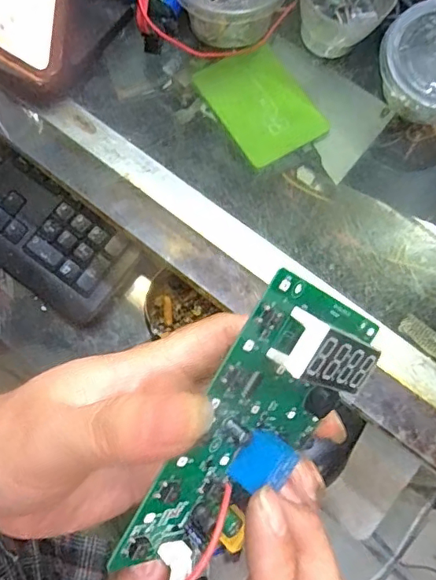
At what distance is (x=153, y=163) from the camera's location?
1.172 ft

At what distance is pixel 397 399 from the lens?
12.43 inches

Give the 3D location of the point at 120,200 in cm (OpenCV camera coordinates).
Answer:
(-6.7, -6.1, 34.6)

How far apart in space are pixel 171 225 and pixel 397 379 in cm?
17.3

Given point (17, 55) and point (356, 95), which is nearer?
point (17, 55)

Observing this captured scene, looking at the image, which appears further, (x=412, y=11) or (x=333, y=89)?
(x=333, y=89)

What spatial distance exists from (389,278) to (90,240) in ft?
0.818

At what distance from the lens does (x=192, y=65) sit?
0.412 metres

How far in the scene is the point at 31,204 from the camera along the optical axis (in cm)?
45.4

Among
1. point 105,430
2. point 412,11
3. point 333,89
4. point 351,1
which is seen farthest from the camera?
point 333,89

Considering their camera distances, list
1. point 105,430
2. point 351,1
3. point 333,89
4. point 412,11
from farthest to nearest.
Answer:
point 333,89
point 351,1
point 412,11
point 105,430

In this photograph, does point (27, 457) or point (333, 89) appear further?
point (333, 89)

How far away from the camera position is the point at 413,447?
310mm

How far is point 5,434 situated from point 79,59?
11.11 inches

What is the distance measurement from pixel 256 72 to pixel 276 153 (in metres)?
0.075

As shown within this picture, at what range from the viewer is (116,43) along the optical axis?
14.98 inches

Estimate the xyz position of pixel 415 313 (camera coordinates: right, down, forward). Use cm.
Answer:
(12.5, 1.5, 33.3)

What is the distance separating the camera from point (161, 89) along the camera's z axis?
403mm

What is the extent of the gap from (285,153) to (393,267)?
0.121m

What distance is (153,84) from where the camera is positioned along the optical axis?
15.73 inches

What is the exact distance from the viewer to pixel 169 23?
38.2 centimetres

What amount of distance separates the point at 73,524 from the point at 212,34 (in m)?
0.333

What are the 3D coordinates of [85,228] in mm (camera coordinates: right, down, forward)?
(-117, -55, 449)
